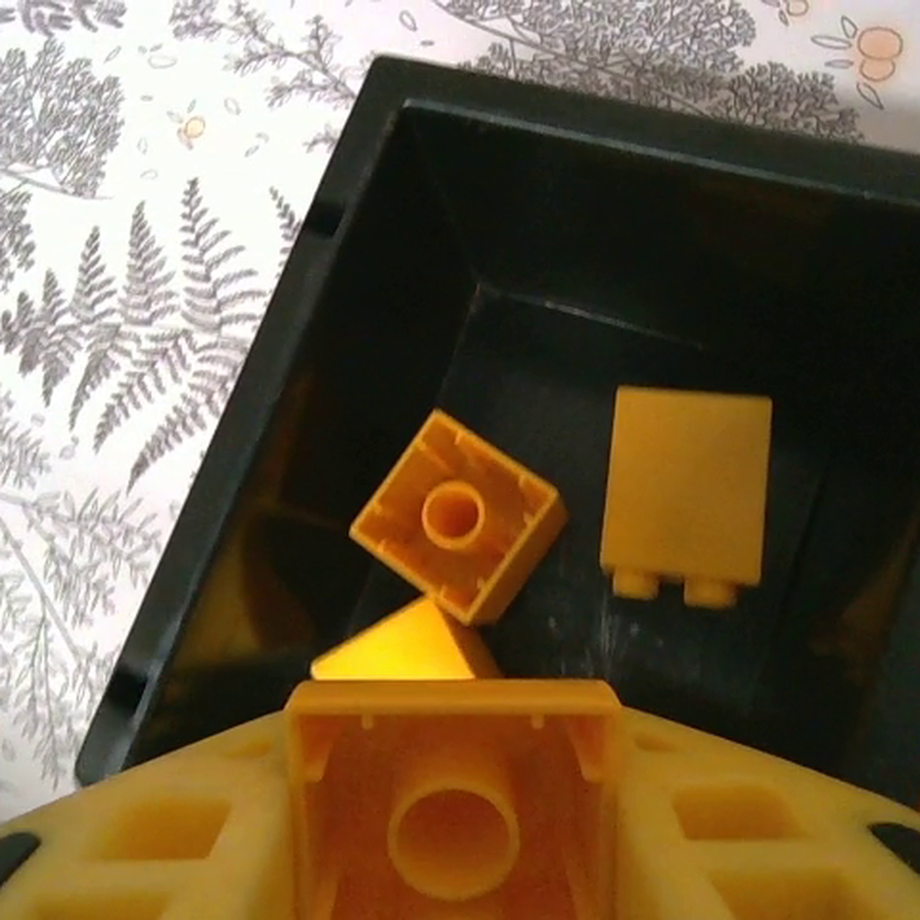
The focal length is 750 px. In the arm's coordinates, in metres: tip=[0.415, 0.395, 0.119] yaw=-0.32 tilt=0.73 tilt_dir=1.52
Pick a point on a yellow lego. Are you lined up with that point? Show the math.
Yellow lego: pixel (455, 769)
Going straight down, the gripper lands at: (450, 744)
Error right in the picture ≈ 0.006 m
Error up in the picture ≈ 0.001 m
Picture right, in the arm's axes = (cos(yaw), sin(yaw)) = (cos(-0.32), sin(-0.32)) = (0.949, -0.315)
Picture up, in the arm's axes = (-sin(yaw), cos(yaw)) = (0.315, 0.949)
Move = error right × picture right + error up × picture up = 0.006 × (0.949, -0.315) + 0.001 × (0.315, 0.949) = (0.006, -0.001) m
New position = tip + move = (0.415, 0.395) + (0.006, -0.001) = (0.421, 0.394) m
Distance to move = √(0.006² + (-0.001)²) = 0.006 m
Lined up (within 0.02 m)? 0.006 < 0.02, so yes
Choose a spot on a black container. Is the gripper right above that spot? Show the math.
Black container: pixel (265, 384)
Going straight down, the gripper lands at: (450, 744)
Error right in the picture ≈ -0.035 m
Error up in the picture ≈ 0.058 m
Picture right, in the arm's axes = (cos(yaw), sin(yaw)) = (cos(-0.32), sin(-0.32)) = (0.949, -0.315)
Picture up, in the arm's axes = (-sin(yaw), cos(yaw)) = (0.315, 0.949)
Move = error right × picture right + error up × picture up = -0.035 × (0.949, -0.315) + 0.058 × (0.315, 0.949) = (-0.015, 0.066) m
New position = tip + move = (0.415, 0.395) + (-0.015, 0.066) = (0.400, 0.461) m
Distance to move = √((-0.015)² + 0.066²) = 0.068 m
Lined up (within 0.02 m)? 0.068 ≥ 0.02, so no
